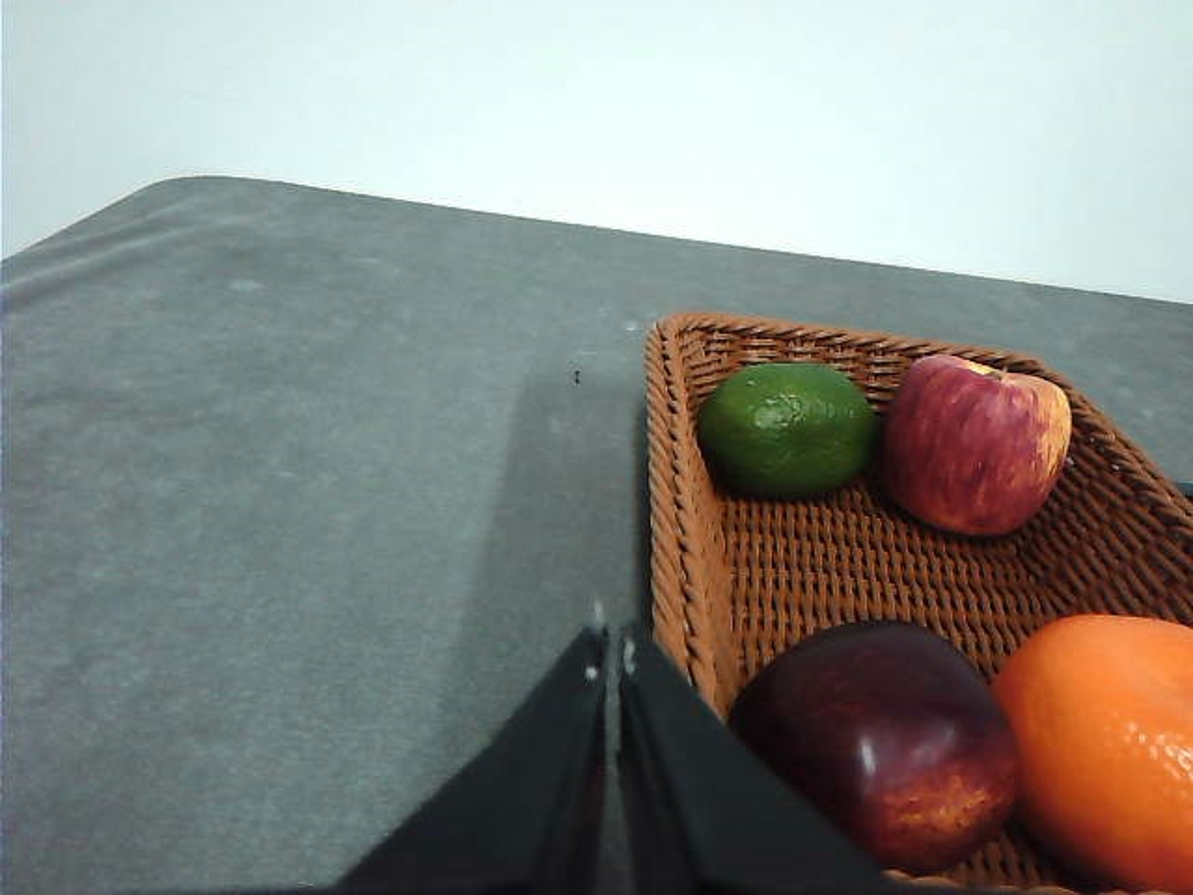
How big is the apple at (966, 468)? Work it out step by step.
Physical size ≈ 6.7 cm
Edges: (952, 529), (992, 368)
Size in pixels = √((992 - 952)² + (529 - 368)²) = 166 px
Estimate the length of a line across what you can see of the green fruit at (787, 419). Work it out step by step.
Physical size ≈ 5.7 cm
Edges: (787, 362), (787, 496)
Size in pixels = 496 - 362 = 134 px
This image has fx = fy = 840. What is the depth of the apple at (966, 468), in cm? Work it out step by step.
Distance from the camera = focal length · physical size / size in pixels = 840 · 6.7 / 166 = 33.9 cm
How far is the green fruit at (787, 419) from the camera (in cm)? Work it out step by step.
Distance from the camera = focal length · physical size / size in pixels = 840 · 5.7 / 134 = 35.7 cm
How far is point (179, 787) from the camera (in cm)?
22.9
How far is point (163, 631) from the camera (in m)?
0.276
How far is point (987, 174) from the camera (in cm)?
70.1
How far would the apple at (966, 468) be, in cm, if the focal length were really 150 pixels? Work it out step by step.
Distance from the camera = focal length · physical size / size in pixels = 150 · 6.7 / 166 = 6.1 cm
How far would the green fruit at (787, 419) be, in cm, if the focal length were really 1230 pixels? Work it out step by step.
Distance from the camera = focal length · physical size / size in pixels = 1230 · 5.7 / 134 = 52.3 cm
